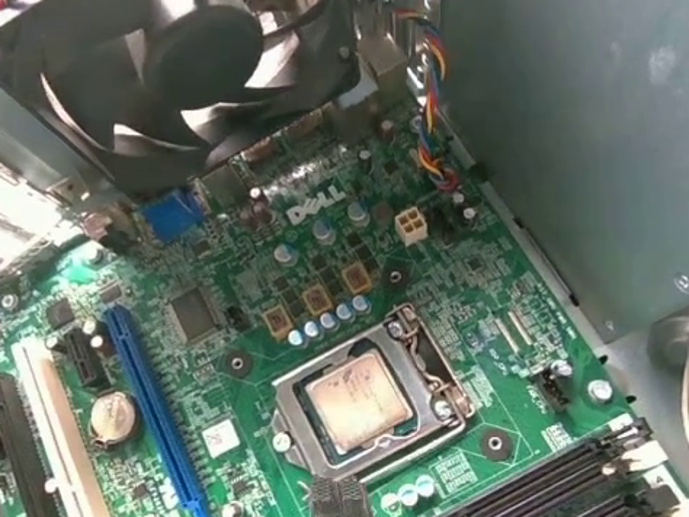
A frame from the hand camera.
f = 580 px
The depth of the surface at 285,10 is 19.9 centimetres.
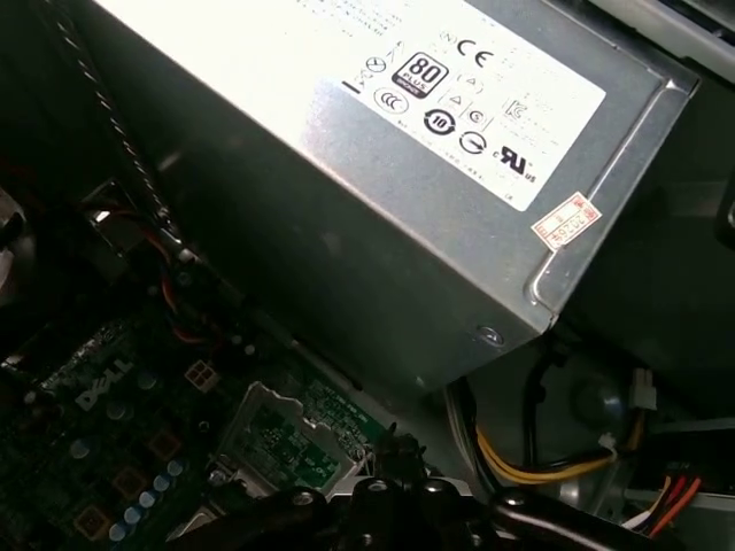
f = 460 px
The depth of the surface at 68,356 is 20.2 centimetres.
